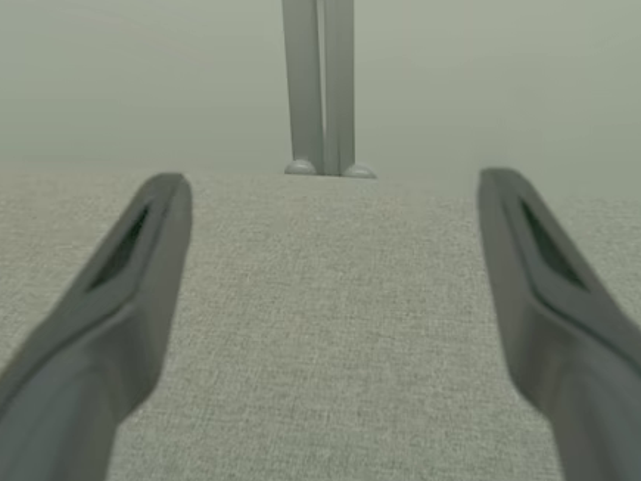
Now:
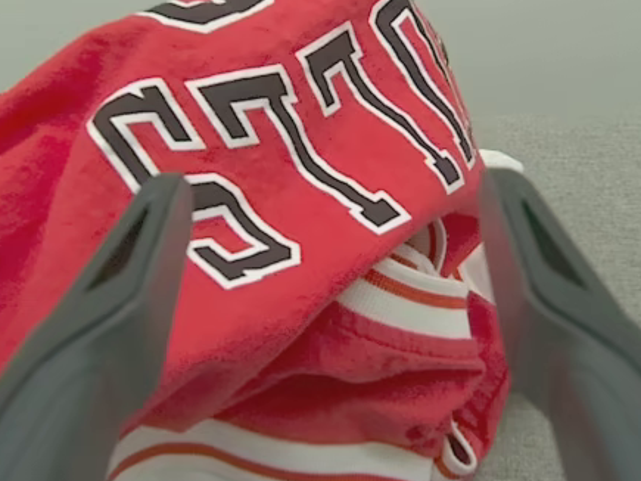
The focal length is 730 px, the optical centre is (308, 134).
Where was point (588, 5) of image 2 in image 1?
[507, 91]
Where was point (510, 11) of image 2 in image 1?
[439, 88]
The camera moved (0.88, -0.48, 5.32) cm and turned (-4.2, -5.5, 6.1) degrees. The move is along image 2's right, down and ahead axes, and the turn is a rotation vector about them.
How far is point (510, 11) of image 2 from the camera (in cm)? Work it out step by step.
Same point in image 1: (439, 88)
Lens distortion: small
Corrected for the turn = (439, 88) rotated by (4.2, 5.5, -6.1) degrees = (505, 14)
Shift in x = 505 − 510 = -5 px, too small to triangulate
Depth by eye ≈ 71.2 cm
